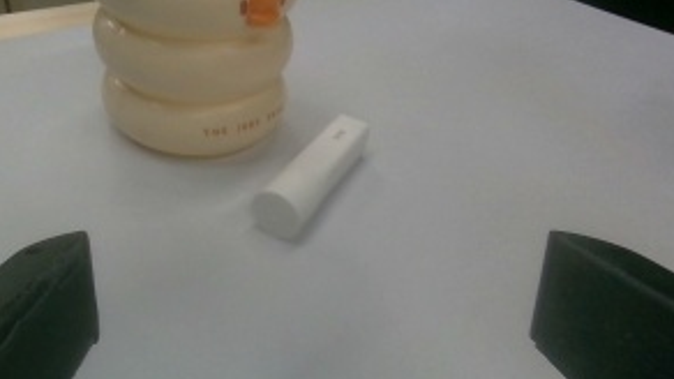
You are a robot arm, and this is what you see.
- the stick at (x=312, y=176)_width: 0.023 m.
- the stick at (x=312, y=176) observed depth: 0.233 m.
